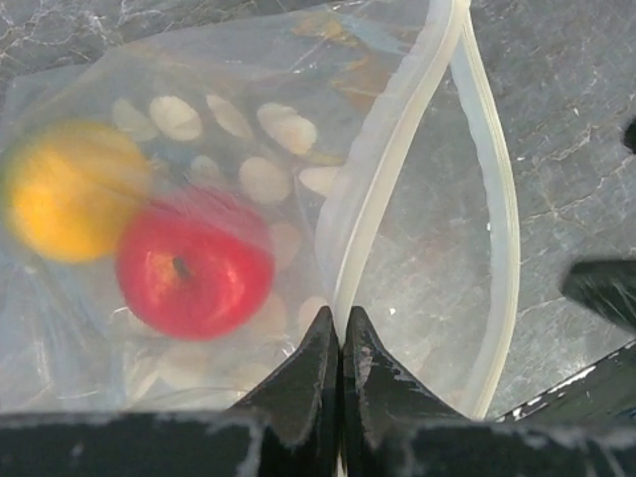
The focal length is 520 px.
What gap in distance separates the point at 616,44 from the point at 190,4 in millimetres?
314

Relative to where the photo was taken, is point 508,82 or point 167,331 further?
point 508,82

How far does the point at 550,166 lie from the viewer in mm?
385

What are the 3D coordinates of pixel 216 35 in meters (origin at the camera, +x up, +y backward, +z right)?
(0.126, -0.325, -0.062)

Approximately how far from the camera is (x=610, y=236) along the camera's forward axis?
40.6 cm

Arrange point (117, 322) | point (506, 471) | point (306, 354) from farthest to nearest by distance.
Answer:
point (117, 322) → point (306, 354) → point (506, 471)

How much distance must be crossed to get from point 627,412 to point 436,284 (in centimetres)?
22.3

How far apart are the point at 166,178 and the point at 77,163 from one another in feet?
0.17

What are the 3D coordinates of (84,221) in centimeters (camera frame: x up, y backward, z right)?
(1.0, -31.7, -13.9)

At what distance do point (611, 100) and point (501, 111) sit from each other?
9.8cm

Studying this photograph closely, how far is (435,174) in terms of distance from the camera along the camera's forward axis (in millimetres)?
366

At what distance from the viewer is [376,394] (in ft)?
0.27

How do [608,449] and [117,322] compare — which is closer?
[608,449]

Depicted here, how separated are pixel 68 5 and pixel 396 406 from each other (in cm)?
31.8

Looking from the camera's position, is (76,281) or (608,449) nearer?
(608,449)

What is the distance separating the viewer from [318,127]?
347mm

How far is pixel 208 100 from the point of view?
33.4 cm

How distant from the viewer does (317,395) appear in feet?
0.28

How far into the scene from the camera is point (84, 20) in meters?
0.31

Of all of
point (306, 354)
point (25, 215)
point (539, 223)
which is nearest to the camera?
point (306, 354)

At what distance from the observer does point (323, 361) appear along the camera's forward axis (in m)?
0.10

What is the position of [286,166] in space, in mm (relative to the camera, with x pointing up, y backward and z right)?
(48, -348, -20)

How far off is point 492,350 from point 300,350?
322mm
